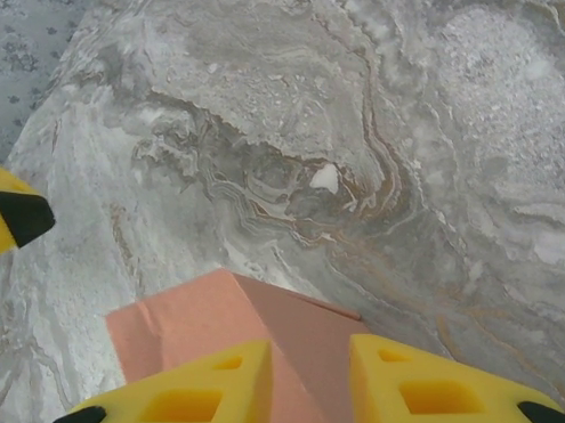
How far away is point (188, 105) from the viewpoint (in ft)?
1.280

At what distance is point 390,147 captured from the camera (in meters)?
0.250

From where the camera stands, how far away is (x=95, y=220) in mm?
419

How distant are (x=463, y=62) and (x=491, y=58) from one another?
1.5 centimetres

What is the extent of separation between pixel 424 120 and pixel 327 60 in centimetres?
9.5

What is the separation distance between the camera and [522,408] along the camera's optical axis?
61 mm

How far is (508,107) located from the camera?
21.5 cm

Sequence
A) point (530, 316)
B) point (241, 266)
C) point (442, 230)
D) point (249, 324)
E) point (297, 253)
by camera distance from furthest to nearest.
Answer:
point (241, 266) → point (297, 253) → point (442, 230) → point (530, 316) → point (249, 324)

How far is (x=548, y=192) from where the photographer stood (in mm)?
192

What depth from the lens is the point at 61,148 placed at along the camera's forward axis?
1.705ft

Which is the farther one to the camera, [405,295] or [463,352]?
[405,295]

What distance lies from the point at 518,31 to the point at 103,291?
0.348 m

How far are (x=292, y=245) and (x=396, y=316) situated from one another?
7.9cm

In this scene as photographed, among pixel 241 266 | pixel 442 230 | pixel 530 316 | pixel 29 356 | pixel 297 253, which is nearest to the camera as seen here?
pixel 530 316

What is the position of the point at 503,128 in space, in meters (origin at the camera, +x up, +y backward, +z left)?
(0.041, -0.213, -0.110)

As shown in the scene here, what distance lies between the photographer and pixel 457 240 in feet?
0.689

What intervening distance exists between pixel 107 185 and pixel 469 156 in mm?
332

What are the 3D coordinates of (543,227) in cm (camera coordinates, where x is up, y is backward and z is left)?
(-0.7, -18.9, -11.4)

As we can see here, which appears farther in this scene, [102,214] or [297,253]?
[102,214]

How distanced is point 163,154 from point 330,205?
187 mm

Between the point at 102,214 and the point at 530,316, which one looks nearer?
the point at 530,316

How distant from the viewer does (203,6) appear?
0.435 meters

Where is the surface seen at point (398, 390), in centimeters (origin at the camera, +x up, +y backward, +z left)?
(-2.7, -6.9, -1.8)
